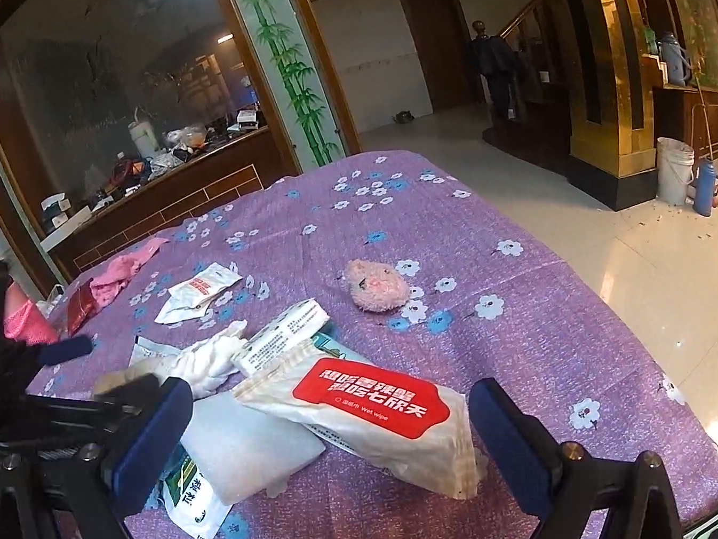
Suppose someone stood far beyond both objects, looking straight back toward the camera. Which would be nearer to them, the red packet at pixel x=80, y=307 or the tissue pack?
=> the red packet
Quick one: tapping the pink fluffy toy to move it farther from the green-printed sachet at pixel x=194, y=504. right or left side, as seen in the image?
=> left
Stretching a string straight from the camera to each, which of the glove or the green-printed sachet at pixel x=194, y=504 needs less string?
=> the green-printed sachet
If a cord tied at the lens exactly reached the red packet at pixel x=80, y=307, would it be too short for the glove?
=> no
Suppose the lens is sharp at the distance of the pink fluffy toy. Is the green-printed sachet at pixel x=194, y=504 blurry from being in front of the focus or behind the focus?
=> in front of the focus
If the robot shifts sideways to the camera's left, does it go away from or toward the glove?
=> toward
